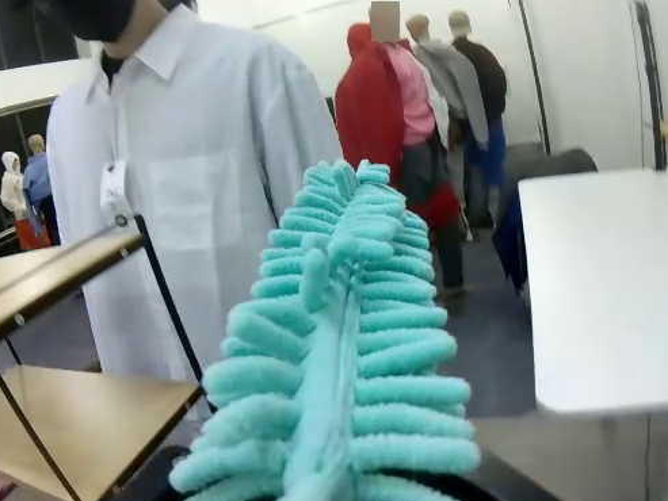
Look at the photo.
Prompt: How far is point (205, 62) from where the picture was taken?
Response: 60.9 centimetres

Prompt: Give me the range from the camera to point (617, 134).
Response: 312.7 centimetres

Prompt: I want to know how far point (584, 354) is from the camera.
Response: 63.4 centimetres

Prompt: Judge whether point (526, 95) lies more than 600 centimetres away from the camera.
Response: no

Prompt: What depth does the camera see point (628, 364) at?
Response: 58.4 centimetres

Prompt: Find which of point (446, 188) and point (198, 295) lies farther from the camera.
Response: point (446, 188)

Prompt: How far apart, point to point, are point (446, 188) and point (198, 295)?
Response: 190.9 centimetres

